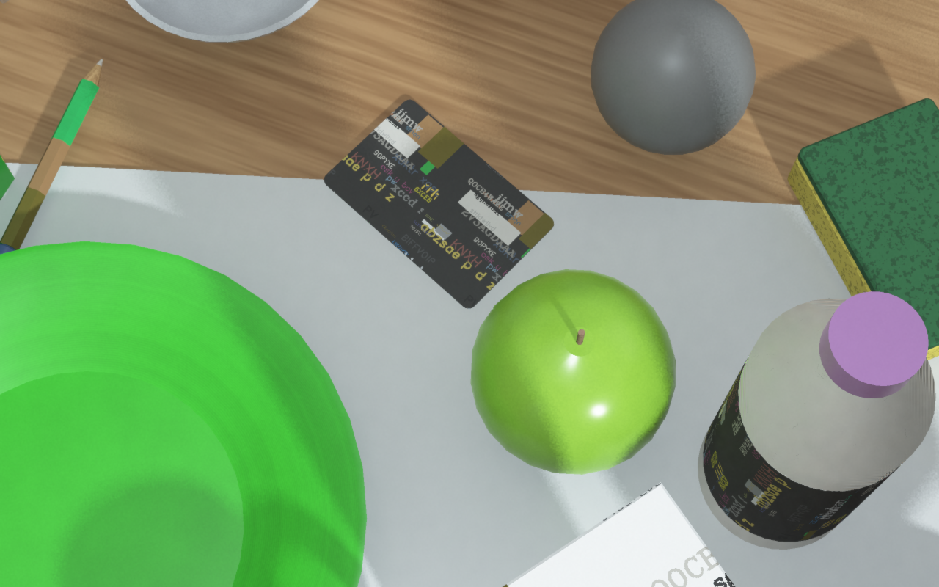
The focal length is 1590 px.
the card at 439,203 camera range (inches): 26
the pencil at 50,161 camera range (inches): 26
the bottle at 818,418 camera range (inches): 20
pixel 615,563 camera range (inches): 17
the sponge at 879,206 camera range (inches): 25
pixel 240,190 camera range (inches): 26
